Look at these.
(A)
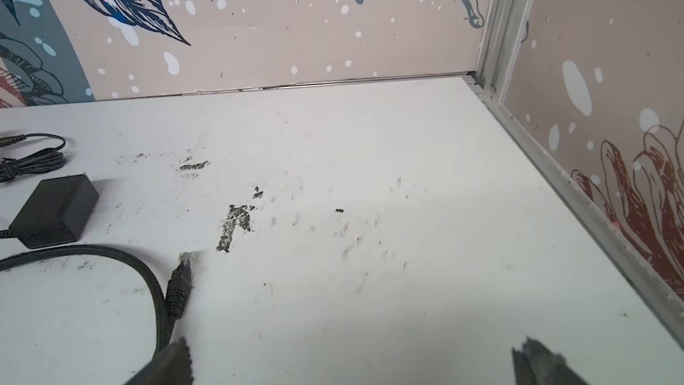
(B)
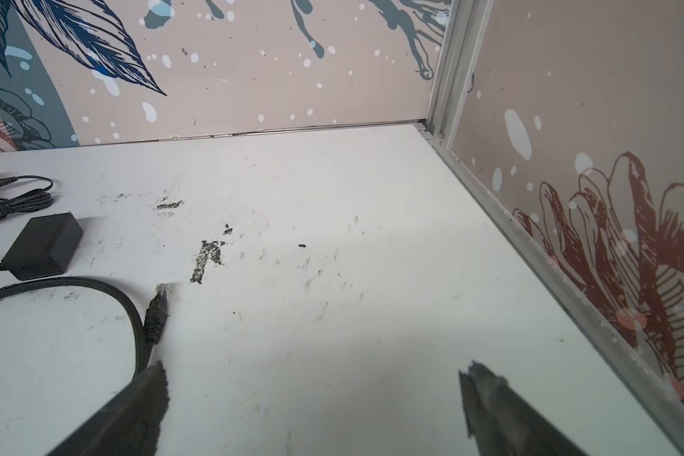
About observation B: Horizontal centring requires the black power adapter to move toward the right.
